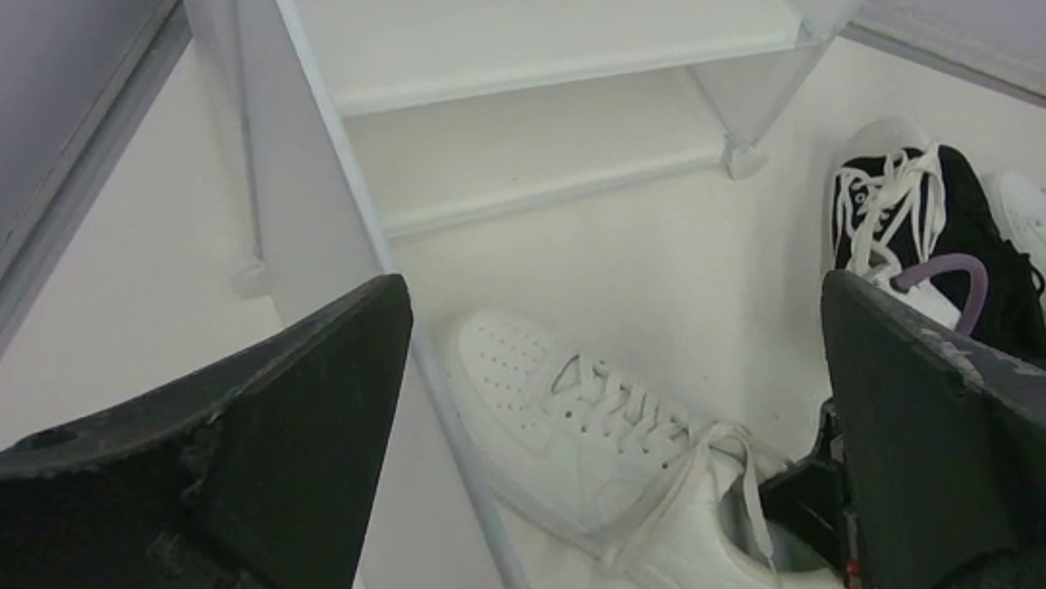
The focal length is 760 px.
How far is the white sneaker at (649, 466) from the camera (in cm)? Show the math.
Actual size: about 10.3 cm
Edge pixels: (594, 554), (685, 411)
Size in the image = sqrt((685 - 594)^2 + (554 - 411)^2) = 169 px
Distance from the camera = focal length * actual size / size in the image = 760 * 10.3 / 169 = 46.3 cm
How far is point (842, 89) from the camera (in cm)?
79.0
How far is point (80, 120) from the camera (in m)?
0.548
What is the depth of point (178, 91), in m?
0.540
